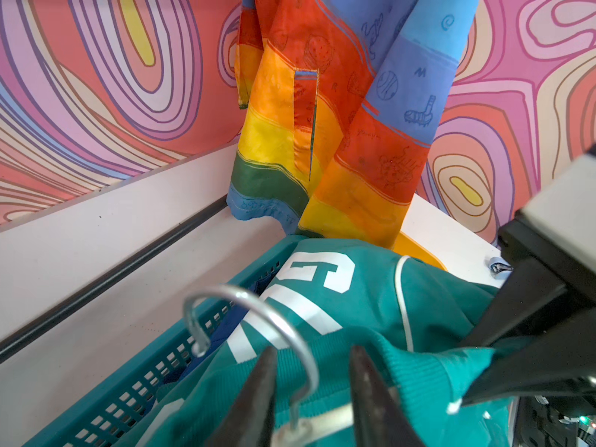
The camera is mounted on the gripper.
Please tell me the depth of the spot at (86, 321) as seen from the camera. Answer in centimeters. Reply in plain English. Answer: The spot at (86, 321) is at a depth of 34.8 cm.
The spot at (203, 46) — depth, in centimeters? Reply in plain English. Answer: Looking through the camera, the spot at (203, 46) is about 50.8 cm away.
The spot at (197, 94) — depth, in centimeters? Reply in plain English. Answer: Measured from the camera, the spot at (197, 94) is 55.3 cm away.
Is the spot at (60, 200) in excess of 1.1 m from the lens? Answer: no
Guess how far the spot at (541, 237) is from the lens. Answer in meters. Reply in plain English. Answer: The range from the camera to the spot at (541, 237) is 0.128 m.
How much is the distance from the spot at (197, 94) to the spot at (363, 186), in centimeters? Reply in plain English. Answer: The 3D distance between the spot at (197, 94) and the spot at (363, 186) comes to 47.4 cm.
